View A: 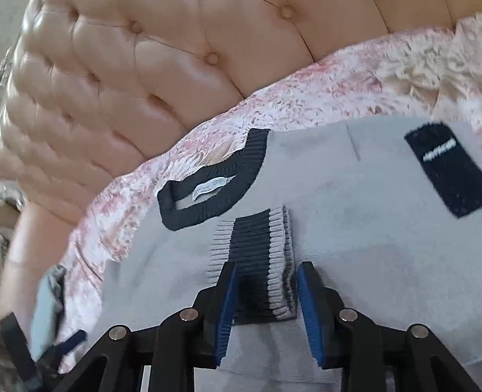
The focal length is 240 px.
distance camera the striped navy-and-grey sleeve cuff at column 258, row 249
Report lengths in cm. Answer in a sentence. It's roughly 12.5 cm from the lens.
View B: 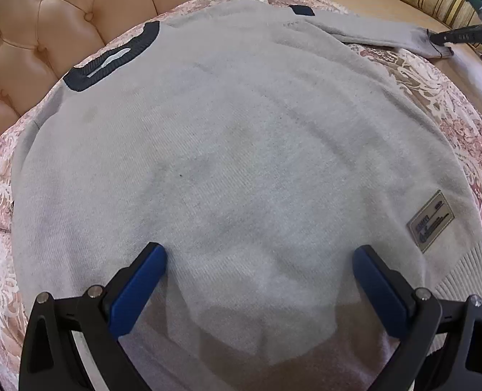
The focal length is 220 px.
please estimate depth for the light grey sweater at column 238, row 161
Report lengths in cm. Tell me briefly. Roughly 12.5 cm.
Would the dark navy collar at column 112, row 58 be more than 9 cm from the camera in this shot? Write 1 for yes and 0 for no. 1
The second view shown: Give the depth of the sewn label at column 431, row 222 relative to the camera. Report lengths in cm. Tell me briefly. About 9.9 cm from the camera.
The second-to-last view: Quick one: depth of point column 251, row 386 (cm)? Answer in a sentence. Point column 251, row 386 sits about 9.0 cm away.
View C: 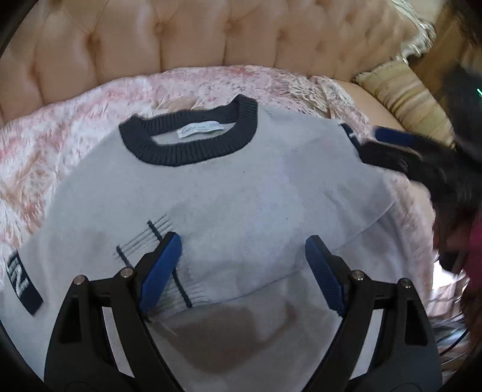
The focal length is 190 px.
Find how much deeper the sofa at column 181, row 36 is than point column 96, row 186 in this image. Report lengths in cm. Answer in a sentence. That's about 10.7 cm.
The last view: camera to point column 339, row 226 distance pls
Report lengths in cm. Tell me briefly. Depth: 13.9 cm.
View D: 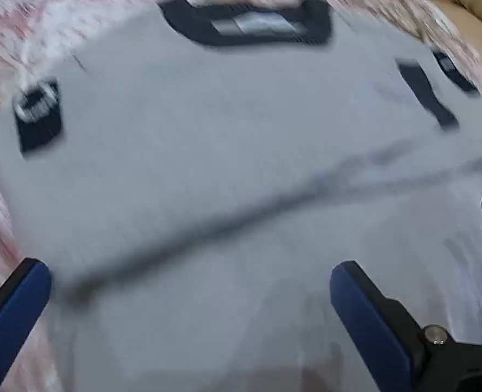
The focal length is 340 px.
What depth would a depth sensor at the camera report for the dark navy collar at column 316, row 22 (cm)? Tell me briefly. 22.5 cm, roughly.
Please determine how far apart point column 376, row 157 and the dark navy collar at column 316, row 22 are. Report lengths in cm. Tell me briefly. Close to 12.3 cm.
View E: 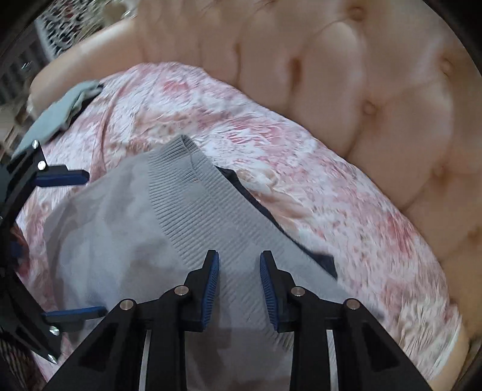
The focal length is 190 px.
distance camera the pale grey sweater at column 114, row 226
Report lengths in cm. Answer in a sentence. It's roughly 13.8 cm from the lens.
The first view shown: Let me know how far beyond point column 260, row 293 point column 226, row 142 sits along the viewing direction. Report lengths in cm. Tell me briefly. 15.7 cm, approximately.
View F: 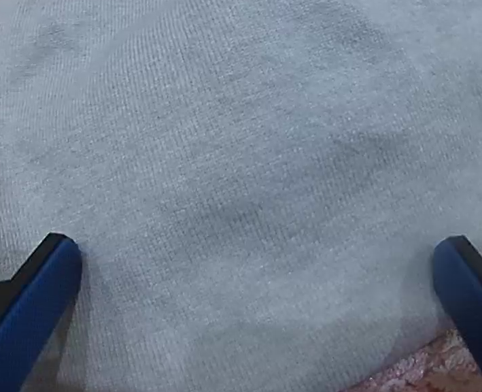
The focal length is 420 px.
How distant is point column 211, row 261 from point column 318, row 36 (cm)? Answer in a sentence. The distance is about 7.4 cm.
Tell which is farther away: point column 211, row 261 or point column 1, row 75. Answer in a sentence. It's point column 1, row 75.
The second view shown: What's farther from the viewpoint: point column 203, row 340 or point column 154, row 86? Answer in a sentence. That's point column 154, row 86.
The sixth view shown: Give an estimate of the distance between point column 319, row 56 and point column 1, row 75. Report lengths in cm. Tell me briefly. Estimated: 10.9 cm.
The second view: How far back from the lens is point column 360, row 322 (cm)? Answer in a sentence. It's about 8.9 cm away.
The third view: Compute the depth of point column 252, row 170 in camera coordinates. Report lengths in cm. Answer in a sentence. The camera is 14.9 cm from point column 252, row 170.
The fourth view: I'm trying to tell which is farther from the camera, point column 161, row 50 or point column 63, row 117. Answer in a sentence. Point column 161, row 50 is deeper.
